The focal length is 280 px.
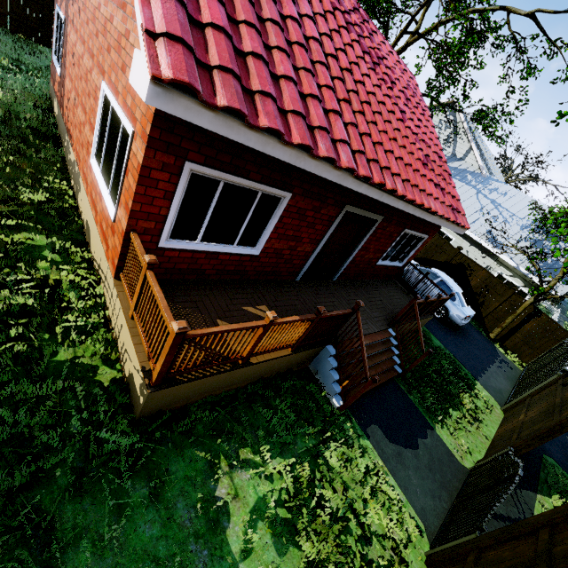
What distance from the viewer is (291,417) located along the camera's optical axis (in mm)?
4895

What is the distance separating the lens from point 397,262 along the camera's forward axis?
1029 centimetres

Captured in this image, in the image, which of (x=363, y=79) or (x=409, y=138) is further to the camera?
(x=409, y=138)

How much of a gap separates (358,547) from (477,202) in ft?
64.9

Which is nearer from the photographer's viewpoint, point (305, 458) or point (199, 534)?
point (199, 534)

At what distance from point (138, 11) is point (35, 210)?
489 cm

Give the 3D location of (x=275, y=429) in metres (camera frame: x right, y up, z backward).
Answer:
(-0.14, -2.39, -4.68)

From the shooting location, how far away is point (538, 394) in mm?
8523

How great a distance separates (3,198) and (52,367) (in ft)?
12.9

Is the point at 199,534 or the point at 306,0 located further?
the point at 306,0

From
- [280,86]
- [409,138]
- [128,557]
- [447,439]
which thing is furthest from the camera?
[409,138]

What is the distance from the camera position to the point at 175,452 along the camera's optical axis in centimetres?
370

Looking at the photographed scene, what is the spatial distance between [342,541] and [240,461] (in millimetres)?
1807

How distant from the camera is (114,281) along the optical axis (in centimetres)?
437

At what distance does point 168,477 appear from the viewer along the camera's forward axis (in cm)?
342

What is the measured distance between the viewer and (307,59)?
14.5 feet

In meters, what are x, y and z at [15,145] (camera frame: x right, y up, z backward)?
(-6.28, 3.23, -6.64)

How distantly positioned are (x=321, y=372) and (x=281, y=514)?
2589 millimetres

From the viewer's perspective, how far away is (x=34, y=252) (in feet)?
16.2

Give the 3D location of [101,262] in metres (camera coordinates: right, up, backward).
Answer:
(-3.15, 0.38, -4.90)

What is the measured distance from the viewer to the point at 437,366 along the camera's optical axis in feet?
29.9

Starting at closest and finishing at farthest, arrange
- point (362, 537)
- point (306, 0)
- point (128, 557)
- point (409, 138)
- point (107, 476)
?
point (128, 557) < point (107, 476) < point (362, 537) < point (306, 0) < point (409, 138)

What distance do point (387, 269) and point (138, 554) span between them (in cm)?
960
